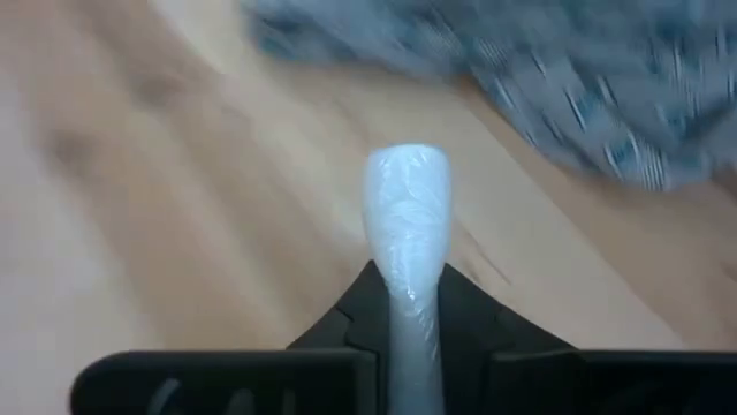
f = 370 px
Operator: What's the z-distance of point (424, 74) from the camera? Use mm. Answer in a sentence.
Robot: The z-distance from the camera to point (424, 74) is 189 millimeters.
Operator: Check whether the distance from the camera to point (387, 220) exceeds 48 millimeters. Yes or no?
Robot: Yes
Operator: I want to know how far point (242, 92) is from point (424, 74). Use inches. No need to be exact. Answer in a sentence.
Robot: The vector from point (242, 92) to point (424, 74) has a length of 4 inches.
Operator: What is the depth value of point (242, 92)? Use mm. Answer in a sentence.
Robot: The distance between the lens and point (242, 92) is 187 millimeters.
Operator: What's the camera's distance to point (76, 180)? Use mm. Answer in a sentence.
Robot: Looking through the camera, point (76, 180) is about 168 millimeters away.
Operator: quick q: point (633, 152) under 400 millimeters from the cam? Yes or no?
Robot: Yes
